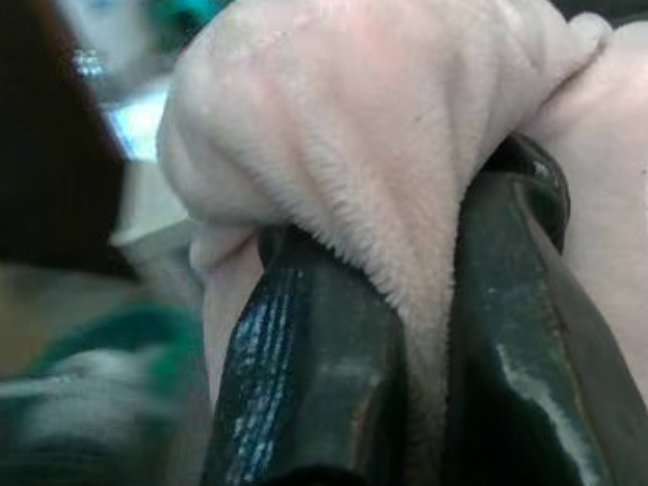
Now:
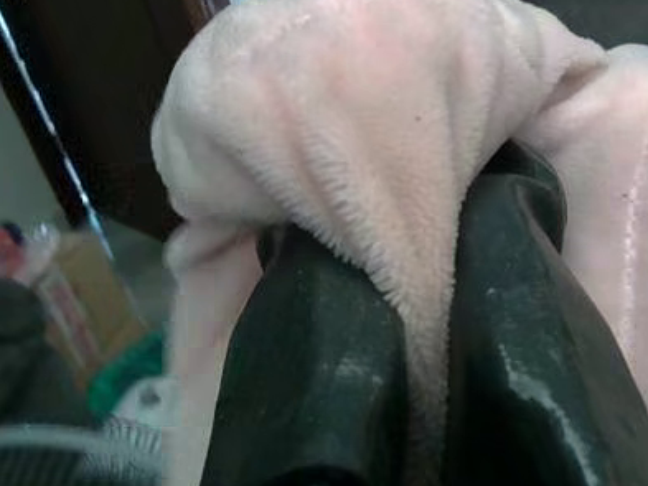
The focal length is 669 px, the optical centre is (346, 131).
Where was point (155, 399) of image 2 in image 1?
[83, 371]
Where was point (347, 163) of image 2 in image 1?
moved
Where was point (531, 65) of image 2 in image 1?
on the gripper
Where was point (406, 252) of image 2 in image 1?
on the gripper
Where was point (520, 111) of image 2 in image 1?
on the gripper
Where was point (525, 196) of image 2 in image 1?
on the gripper
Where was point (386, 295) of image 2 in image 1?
on the gripper
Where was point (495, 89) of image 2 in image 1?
on the gripper
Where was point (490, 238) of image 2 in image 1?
on the gripper
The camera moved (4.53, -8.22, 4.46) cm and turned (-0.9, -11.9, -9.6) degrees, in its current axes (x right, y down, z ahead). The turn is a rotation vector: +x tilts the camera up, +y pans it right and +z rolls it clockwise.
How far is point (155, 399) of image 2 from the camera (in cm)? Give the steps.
Same point in image 1: (83, 371)
Lens distortion: small
Without the rotation = (83, 371) rotated by (0.9, 11.9, 9.6) degrees = (201, 312)
Disparity in y = 312 - 399 = -87 px
Pixels from centre = 312 - 131 = 181 px
Depth = (focal length * move down - pixels from centre * move ahead) / disparity = (669 * (-8.22) - 181 * 4.46) / (-87) = (-5499.18 - 807.26) / (-87) = -6306.44 / (-87) = 72.5 cm
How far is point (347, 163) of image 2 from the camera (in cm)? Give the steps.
Same point in image 1: it moved, so can't triangulate
Depth ≈ 6.4 cm
